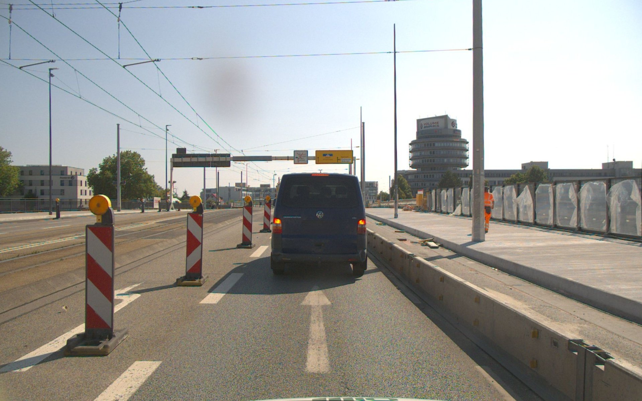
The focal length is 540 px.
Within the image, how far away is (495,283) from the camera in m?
10.1

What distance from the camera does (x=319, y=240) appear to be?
9892 millimetres

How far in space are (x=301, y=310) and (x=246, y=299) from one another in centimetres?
106

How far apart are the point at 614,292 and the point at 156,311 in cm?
672

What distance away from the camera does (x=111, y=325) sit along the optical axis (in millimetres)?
5550

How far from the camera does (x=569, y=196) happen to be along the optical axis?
20.7 metres

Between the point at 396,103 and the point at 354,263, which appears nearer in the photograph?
the point at 354,263

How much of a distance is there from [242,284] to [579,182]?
15.0 m

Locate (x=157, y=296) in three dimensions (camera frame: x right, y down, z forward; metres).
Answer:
(-2.63, 1.48, 8.43)

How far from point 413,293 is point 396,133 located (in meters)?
27.2

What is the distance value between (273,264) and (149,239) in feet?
20.3

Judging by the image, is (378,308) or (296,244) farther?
(296,244)

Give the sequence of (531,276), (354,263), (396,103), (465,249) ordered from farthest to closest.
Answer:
(396,103) > (465,249) > (531,276) > (354,263)

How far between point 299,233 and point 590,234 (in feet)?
41.1

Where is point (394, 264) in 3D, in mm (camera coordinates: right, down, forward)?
(1478, 1384, 11692)

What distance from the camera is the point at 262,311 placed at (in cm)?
730

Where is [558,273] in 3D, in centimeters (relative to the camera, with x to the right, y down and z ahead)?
(431, 135, 1001)

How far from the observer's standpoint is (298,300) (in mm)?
8030

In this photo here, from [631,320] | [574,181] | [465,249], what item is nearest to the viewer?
[631,320]

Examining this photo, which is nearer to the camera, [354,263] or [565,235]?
[354,263]

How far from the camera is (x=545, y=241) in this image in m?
16.0

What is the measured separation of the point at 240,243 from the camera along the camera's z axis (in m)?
17.3

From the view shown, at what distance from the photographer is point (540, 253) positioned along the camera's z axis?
44.0 feet
